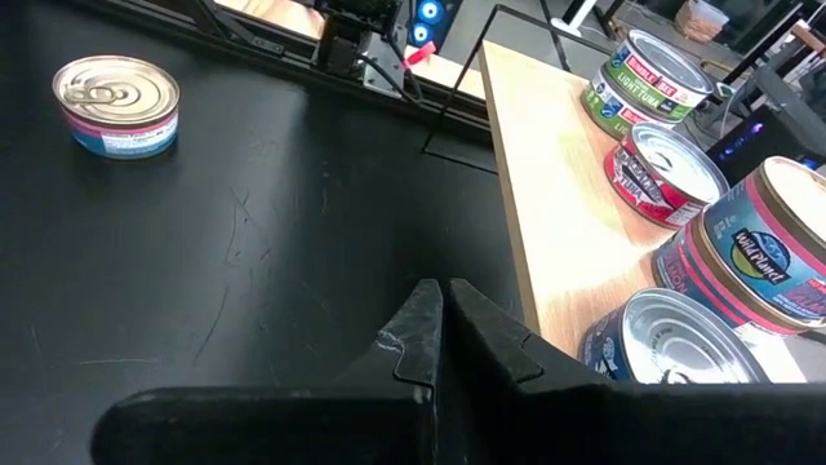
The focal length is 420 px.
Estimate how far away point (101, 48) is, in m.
0.423
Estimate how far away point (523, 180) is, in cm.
28.4
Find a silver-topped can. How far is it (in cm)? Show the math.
Location: (661, 341)
Edges: (585, 335), (736, 335)
Size in the image = 736 − 585 = 151 px
True size ≈ 7.5 cm
Depth = focal length × true size ÷ size in the image = 420 × 7.5 ÷ 151 = 20.9 cm
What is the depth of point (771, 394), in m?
0.036
